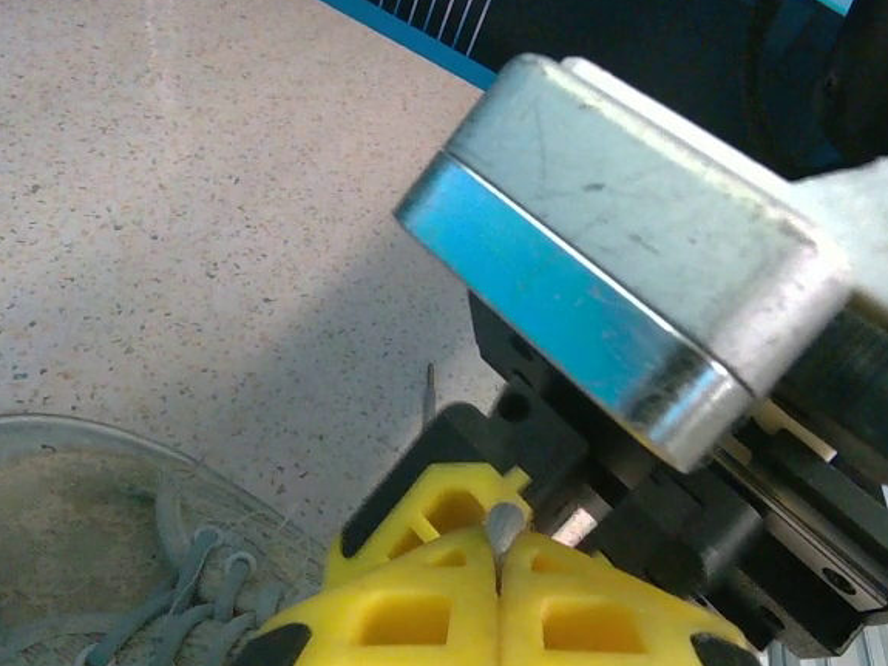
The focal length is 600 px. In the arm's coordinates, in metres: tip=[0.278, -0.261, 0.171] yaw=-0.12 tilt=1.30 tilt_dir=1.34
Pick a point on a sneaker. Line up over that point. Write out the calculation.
Sneaker: at (142, 567)
Going straight down, the gripper lands at: (499, 567)
Offset right in the image ≈ -0.066 m
Offset up in the image ≈ 0.035 m
Image right, in the arm's axes = (cos(yaw), sin(yaw)) = (cos(-0.12), sin(-0.12)) = (0.993, -0.120)
Image up, in the arm's axes = (-sin(yaw), cos(yaw)) = (0.120, 0.993)
Move = offset right * image right + offset up * image up = -0.066 * (0.993, -0.120) + 0.035 * (0.120, 0.993) = (-0.061, 0.043) m
Goal = tip + move = (0.278, -0.261) + (-0.061, 0.043) = (0.217, -0.218) m
Length of the move = sqrt((-0.061)^2 + 0.043^2) = 0.075 m
Already lined up (within 0.02 m)? 0.075 >= 0.02, so no
